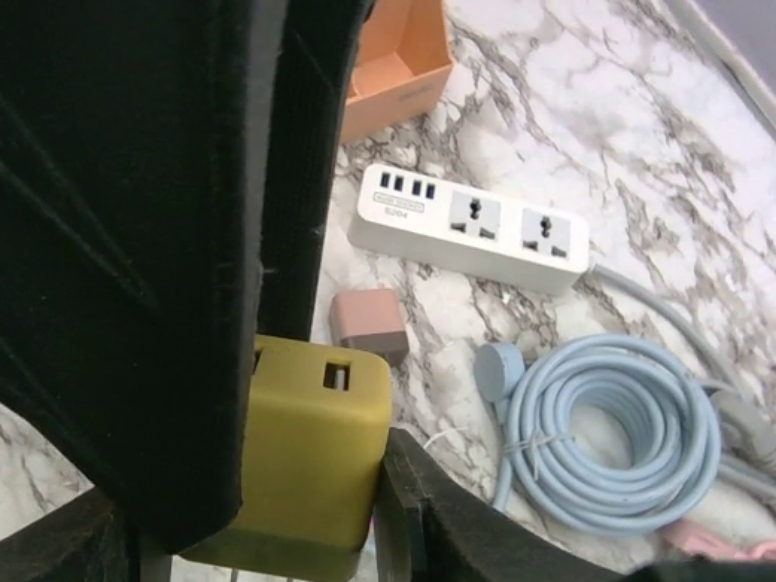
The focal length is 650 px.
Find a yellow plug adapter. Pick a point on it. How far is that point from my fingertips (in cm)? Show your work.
Where the fingertips would meet: at (280, 441), depth ≈ 14.9 cm
Yellow plug adapter: at (320, 393), depth ≈ 11.8 cm
Forward = object depth - fingertip depth = 11.8 - 14.9 = -3.1 cm
Right of the fingertips ≈ 0.9 cm
Down from the fingertips ≈ -1.2 cm
Straight-line distance = √(forward² + right² + down²) = √((-3.1)² + 0.9² + (-1.2)²) = 3.4 cm
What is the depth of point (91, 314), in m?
0.075
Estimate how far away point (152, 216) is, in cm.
6.8
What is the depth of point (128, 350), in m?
0.077
